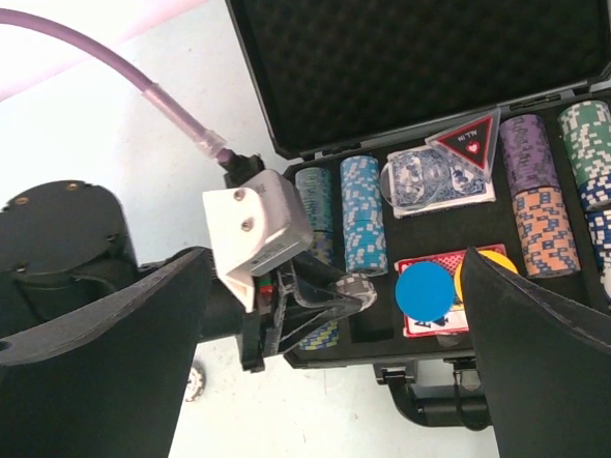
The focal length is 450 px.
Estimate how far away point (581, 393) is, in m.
0.08
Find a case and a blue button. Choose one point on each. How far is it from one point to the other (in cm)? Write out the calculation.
Case: at (394, 46), depth ≈ 42.8 cm
Blue button: at (424, 286), depth ≈ 37.5 cm
Gap in the image plane ≈ 22.2 cm
Depth gap = 42.8 - 37.5 = 5.3 cm
Distance = √(gap in the image plane² + depth gap²) = √(22.2² + 5.3²) = 22.8 cm
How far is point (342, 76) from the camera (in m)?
0.45
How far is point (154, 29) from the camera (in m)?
0.74
